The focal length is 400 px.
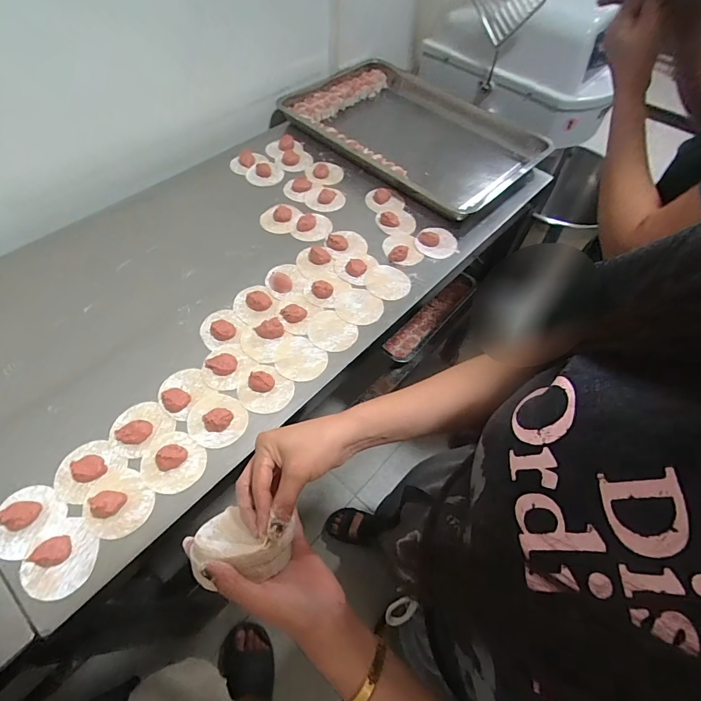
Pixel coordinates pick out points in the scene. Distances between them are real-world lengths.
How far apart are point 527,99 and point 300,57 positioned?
0.632m

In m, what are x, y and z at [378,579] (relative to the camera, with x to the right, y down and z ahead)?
(0.083, 0.681, 1.183)

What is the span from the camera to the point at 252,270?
74.5cm

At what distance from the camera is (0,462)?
1.755 ft

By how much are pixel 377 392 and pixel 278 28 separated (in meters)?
1.001

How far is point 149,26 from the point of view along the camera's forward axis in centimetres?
109.8

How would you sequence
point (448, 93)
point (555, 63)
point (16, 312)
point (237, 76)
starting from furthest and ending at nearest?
1. point (237, 76)
2. point (448, 93)
3. point (555, 63)
4. point (16, 312)

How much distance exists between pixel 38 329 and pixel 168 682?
609 millimetres

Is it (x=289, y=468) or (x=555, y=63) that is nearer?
(x=289, y=468)

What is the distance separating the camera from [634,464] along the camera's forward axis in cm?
17.8

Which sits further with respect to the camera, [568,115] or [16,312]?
[568,115]

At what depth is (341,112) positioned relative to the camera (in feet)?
3.488

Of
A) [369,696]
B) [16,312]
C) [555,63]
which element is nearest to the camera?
[369,696]

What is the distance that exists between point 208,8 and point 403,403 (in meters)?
1.233

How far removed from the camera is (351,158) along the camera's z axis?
92.3 centimetres

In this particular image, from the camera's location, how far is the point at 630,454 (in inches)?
7.12

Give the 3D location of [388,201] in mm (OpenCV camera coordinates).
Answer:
(81, -319, 852)

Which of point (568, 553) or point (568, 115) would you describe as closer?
point (568, 553)

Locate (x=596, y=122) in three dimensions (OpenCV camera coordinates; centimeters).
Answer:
(63.8, -59.2, 103.1)

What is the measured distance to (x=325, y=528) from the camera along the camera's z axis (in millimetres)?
1206

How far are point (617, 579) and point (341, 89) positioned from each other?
1.194m

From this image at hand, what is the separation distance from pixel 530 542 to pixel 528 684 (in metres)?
0.056

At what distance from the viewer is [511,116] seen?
97.6cm
